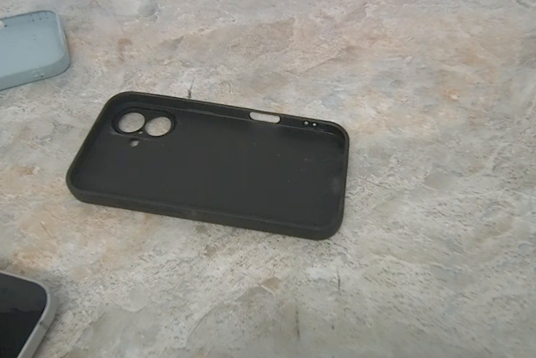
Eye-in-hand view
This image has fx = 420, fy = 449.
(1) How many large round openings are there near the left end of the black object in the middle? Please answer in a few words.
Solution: Two round openings
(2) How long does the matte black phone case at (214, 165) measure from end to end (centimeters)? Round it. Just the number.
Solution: 16
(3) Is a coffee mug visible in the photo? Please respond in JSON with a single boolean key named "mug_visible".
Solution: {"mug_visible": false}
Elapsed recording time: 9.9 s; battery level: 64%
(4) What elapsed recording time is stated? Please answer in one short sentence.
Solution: The stated elapsed recording time is 9.9 s.
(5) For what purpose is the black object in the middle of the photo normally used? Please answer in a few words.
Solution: Protecting a mobile phone
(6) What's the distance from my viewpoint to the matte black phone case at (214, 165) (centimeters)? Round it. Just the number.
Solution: 24
